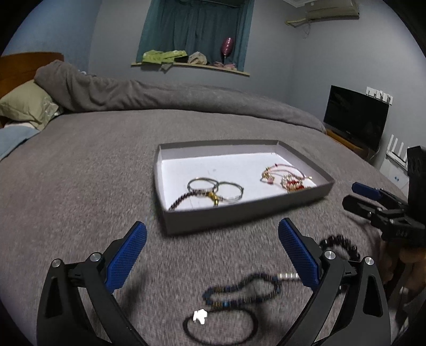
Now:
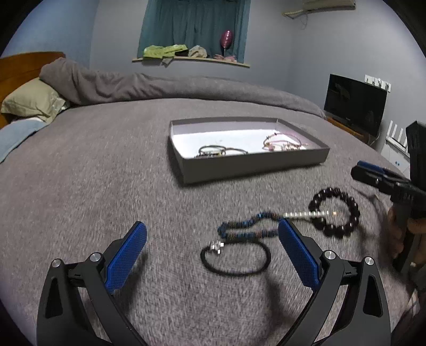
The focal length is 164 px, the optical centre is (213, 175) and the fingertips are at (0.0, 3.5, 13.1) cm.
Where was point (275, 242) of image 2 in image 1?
[264, 308]
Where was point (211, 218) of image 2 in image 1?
[196, 280]
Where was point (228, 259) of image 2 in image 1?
[211, 329]
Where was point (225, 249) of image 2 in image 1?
[209, 318]
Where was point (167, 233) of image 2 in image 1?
[148, 296]
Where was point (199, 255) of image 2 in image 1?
[181, 324]
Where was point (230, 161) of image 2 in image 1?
[221, 211]
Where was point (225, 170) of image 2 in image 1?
[215, 220]
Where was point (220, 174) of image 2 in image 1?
[209, 223]
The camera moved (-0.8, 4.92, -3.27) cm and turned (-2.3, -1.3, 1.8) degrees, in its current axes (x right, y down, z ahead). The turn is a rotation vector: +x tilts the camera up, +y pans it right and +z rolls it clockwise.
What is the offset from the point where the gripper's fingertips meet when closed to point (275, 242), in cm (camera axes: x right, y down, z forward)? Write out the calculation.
Match in image 1: (264, 308)
Lens distortion: too large to triangulate
Depth ~ 14.4 cm
Right of the camera ~ 6.1 cm
Down from the camera ~ 6.5 cm
From the fingertips = (right, down, depth) - fingertips = (6.1, 6.5, 14.4) - (0.0, 3.5, 13.1) = (6.1, 3.0, 1.3) cm
Between the fingers? no
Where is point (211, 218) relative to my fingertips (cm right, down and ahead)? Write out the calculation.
Match in image 1: (196, 280)
Lens distortion: too large to triangulate
Depth ~ 16.8 cm
Right of the camera = (x - centre x) * depth / focal length = (211 - 213) * 16.8 / 164 = -0.2 cm
Down from the camera = (y - centre y) * depth / focal length = (218 - 175) * 16.8 / 164 = 4.4 cm
From the fingertips = (right, down, depth) - fingertips = (-0.2, 4.4, 16.8) - (0.0, 3.5, 13.1) = (-0.2, 0.9, 3.7) cm
Between the fingers? no
